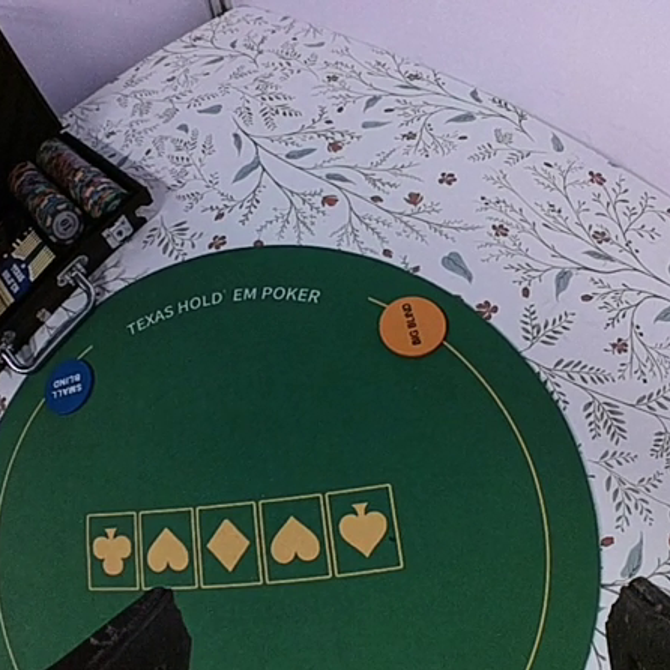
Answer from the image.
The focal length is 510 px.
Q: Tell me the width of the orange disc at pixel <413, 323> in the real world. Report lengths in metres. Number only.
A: 0.048
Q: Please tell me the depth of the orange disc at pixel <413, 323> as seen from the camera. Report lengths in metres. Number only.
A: 0.372
